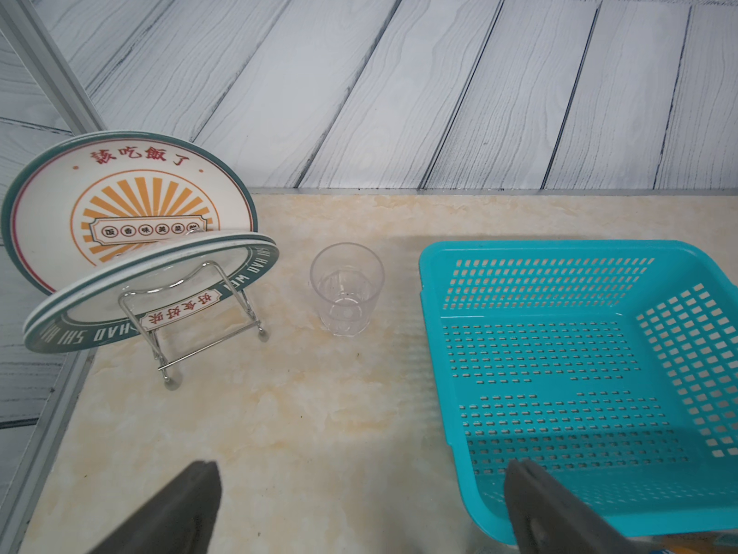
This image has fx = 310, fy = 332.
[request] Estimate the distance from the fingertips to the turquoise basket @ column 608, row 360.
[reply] That's about 44.4 centimeters.
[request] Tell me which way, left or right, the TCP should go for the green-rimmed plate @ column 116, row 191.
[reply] Left, no doubt.
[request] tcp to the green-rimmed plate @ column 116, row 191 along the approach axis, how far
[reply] Approx. 21.3 centimeters.
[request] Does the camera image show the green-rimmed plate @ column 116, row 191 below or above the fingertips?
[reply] In the camera image, the green-rimmed plate @ column 116, row 191 is above the fingertips.
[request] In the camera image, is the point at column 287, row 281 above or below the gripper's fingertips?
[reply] In the camera image, the point at column 287, row 281 is above the gripper's fingertips.
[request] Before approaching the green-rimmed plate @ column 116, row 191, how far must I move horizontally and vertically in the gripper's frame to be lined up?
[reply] You'd move 20.4 centimeters to the left and 4.0 centimeters up.
